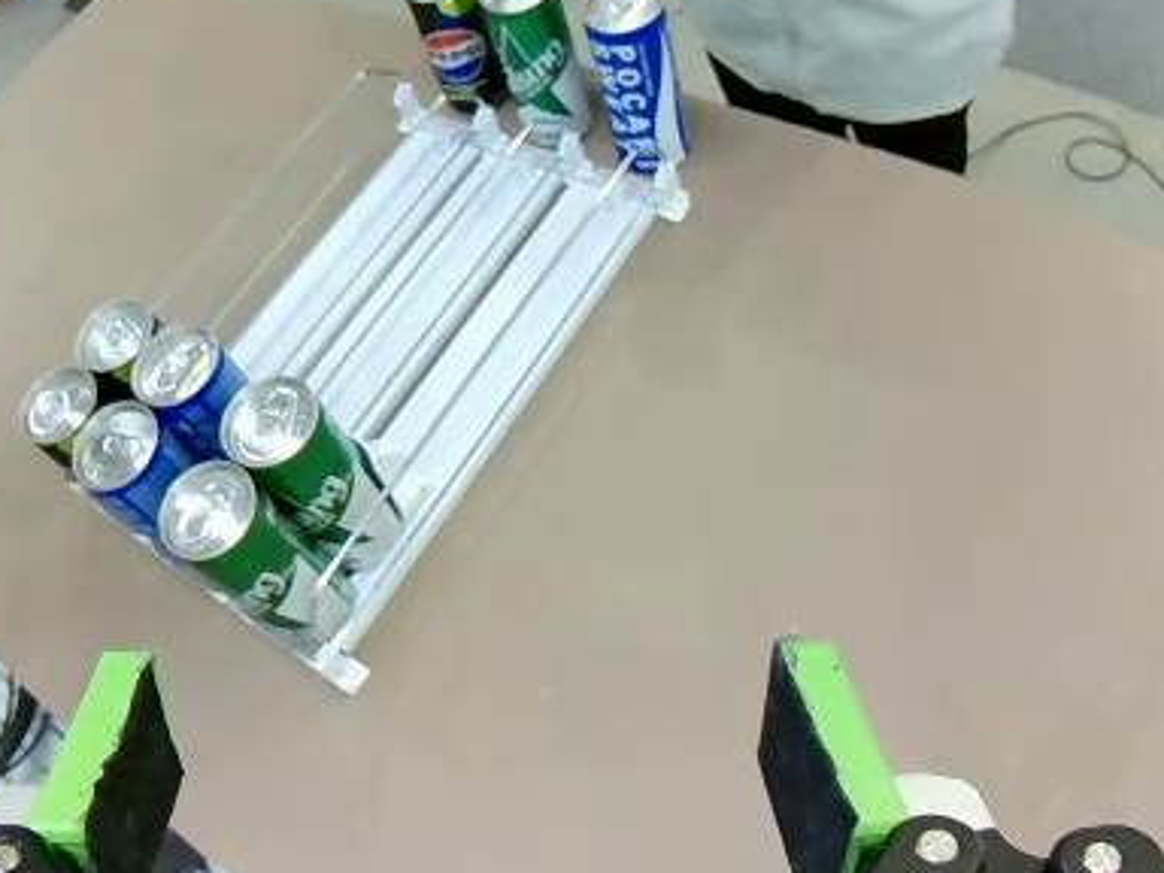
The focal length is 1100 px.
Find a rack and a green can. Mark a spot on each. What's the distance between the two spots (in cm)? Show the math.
Rack: pixel (419, 301), depth ≈ 72.1 cm
Green can: pixel (280, 431), depth ≈ 52.0 cm
Offset in the image plane ≈ 8.6 cm
Depth offset = 72.1 − 52.0 = 20.1 cm
Straight-line distance = √(offset in the image plane² + depth offset²) = √(8.6² + 20.1²) = 21.9 cm
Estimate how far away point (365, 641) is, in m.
0.60
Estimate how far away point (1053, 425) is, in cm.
56.0
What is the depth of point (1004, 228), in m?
0.64
